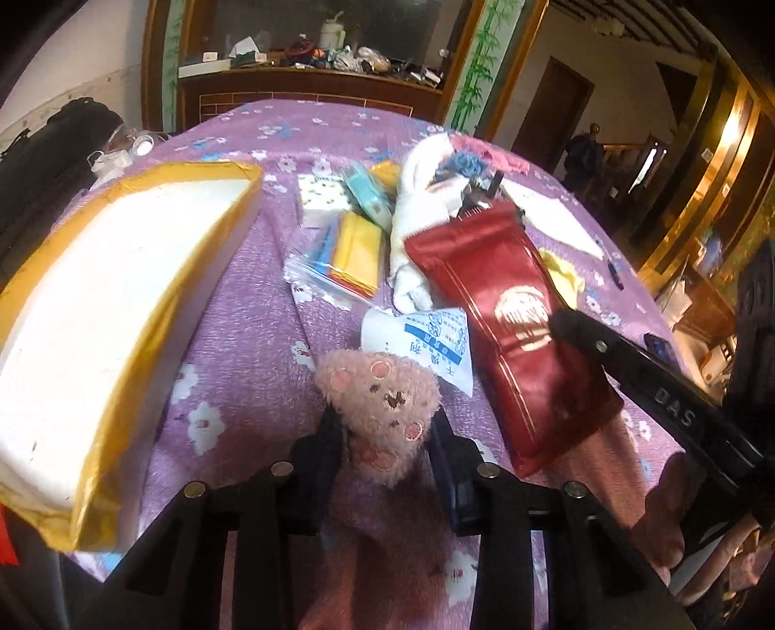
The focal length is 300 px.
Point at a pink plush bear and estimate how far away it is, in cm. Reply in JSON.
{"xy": [382, 410], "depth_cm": 10.7}
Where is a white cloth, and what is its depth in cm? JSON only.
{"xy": [416, 204], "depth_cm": 21.1}
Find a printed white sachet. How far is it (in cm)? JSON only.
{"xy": [426, 339], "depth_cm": 15.3}
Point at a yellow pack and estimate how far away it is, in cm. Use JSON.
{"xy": [356, 252], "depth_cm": 20.0}
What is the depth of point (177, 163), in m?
0.191
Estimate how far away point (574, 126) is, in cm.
231.0
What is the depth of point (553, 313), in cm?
15.4
